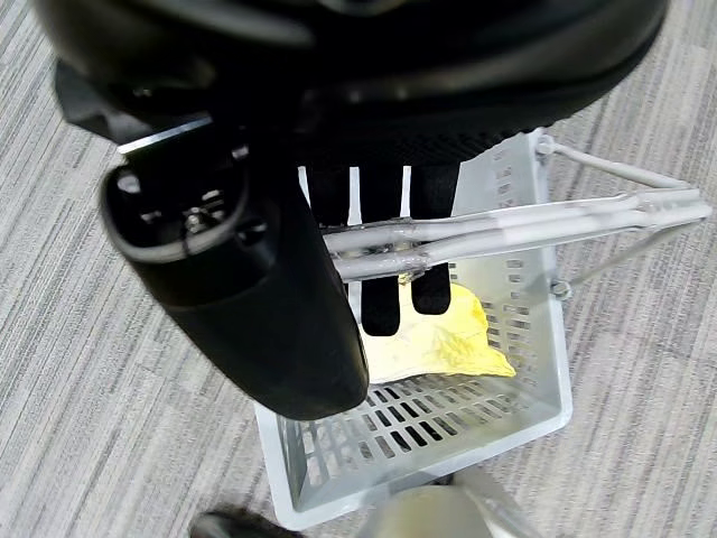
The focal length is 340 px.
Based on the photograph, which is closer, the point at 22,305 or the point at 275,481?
the point at 275,481

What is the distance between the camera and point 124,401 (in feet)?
2.19

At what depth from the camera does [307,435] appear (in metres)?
0.32

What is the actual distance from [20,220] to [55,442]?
0.51 meters

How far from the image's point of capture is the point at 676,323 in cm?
59.2

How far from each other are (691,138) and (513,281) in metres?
0.62

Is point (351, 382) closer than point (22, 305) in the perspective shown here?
Yes

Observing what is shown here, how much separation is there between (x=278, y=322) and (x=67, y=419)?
2.885 ft

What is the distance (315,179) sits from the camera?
0.12m

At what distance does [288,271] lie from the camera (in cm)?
6.0

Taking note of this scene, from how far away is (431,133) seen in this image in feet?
0.20

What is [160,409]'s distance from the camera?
65.5 cm

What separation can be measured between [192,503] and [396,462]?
531mm

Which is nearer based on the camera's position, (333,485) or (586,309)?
(333,485)

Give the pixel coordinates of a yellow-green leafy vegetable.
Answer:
(449,336)

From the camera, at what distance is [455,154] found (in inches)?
2.92

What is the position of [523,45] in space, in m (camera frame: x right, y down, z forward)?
(0.023, -0.032, 0.046)

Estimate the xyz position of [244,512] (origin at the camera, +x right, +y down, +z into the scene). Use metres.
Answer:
(-0.198, 0.414, 0.600)
